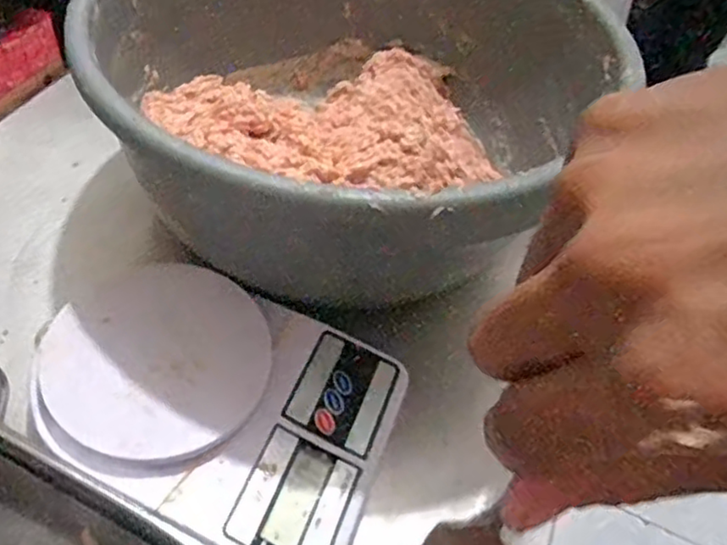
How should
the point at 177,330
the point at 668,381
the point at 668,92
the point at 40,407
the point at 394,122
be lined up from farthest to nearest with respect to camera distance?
the point at 394,122 > the point at 177,330 > the point at 40,407 > the point at 668,92 > the point at 668,381

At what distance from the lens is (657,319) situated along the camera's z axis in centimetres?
12.1

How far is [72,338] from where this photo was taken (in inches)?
14.81

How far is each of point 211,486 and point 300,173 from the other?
20.1cm

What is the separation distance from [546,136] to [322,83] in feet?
0.729

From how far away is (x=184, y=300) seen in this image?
40.9 centimetres

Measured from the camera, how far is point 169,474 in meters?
0.348

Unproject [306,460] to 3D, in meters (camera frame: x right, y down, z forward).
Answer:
(-0.034, 0.106, 0.373)

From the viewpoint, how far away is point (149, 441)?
34.8 cm

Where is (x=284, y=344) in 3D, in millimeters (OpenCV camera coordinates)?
(-52, 45, 408)

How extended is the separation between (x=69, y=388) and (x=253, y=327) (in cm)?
11.5

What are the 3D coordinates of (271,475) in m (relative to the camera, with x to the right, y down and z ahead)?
(-0.052, 0.112, 0.363)

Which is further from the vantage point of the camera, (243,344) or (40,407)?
(243,344)

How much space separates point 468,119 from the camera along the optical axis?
0.592 meters

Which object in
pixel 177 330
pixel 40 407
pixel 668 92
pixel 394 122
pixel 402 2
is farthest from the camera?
pixel 402 2

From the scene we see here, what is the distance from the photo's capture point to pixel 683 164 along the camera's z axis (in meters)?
0.135

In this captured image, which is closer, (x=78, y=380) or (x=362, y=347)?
(x=78, y=380)

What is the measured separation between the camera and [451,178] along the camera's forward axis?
0.522m

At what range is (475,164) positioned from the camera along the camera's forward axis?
0.531 m

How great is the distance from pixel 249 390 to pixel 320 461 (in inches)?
2.26

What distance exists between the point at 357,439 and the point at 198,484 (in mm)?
96

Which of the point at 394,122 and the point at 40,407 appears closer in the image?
the point at 40,407

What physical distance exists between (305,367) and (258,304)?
0.052m
